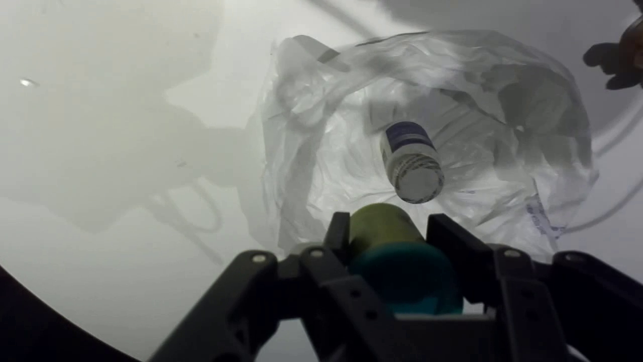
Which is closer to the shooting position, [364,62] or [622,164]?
[364,62]

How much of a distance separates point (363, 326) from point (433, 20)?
0.293 meters

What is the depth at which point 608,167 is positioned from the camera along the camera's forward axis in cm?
38.6

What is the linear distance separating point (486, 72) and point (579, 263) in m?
0.211

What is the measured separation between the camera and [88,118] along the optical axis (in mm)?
358

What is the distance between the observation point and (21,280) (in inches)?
19.17

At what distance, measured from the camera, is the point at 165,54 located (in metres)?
0.325

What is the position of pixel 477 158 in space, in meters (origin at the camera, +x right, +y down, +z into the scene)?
(0.157, -0.025, 0.373)

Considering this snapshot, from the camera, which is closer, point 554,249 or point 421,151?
point 421,151

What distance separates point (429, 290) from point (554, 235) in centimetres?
29.0

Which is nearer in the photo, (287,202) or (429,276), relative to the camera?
(429,276)

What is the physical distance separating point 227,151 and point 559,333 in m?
0.339

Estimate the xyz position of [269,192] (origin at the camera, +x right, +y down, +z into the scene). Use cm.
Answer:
(-4.4, 0.8, 30.1)

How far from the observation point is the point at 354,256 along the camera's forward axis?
0.138 meters

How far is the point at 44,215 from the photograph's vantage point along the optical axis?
1.399ft

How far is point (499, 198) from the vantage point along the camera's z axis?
1.286ft

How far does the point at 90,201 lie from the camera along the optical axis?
1.360 feet

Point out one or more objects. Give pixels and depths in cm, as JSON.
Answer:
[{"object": "tub", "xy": [384, 227], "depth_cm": 14.7}]
